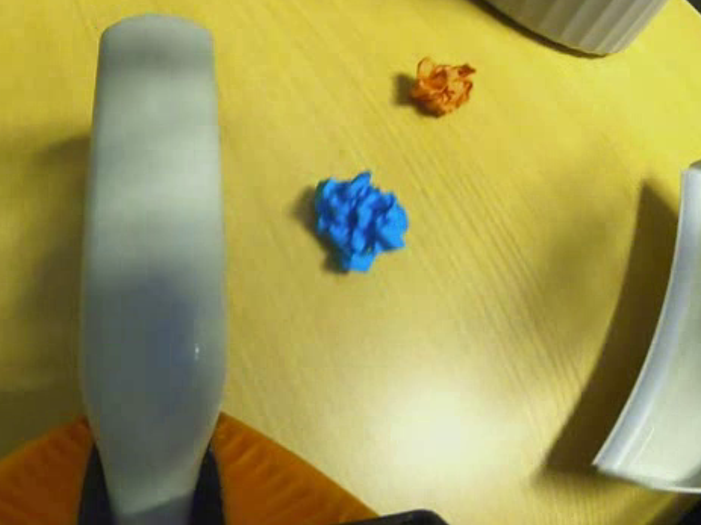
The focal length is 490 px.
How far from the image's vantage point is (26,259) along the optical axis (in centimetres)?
18.0

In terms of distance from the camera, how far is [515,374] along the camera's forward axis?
236 millimetres

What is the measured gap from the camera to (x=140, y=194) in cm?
10.7

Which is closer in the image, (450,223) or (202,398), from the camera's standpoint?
(202,398)

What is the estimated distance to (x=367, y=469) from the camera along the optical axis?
7.95 inches

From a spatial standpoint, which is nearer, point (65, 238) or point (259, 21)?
point (65, 238)

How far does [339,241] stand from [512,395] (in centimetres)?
12.9

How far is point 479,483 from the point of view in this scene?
0.21 metres

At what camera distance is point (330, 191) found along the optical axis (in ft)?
0.72

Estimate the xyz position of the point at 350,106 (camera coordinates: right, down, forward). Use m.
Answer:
(0.004, -0.095, 0.257)

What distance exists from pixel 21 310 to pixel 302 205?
141 mm

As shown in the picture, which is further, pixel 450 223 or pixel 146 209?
pixel 450 223

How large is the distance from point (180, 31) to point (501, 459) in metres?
0.25

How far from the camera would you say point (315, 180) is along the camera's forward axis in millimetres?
236

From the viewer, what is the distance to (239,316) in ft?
0.67

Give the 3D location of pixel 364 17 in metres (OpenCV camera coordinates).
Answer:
(0.022, -0.178, 0.287)

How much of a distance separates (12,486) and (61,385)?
0.328 feet
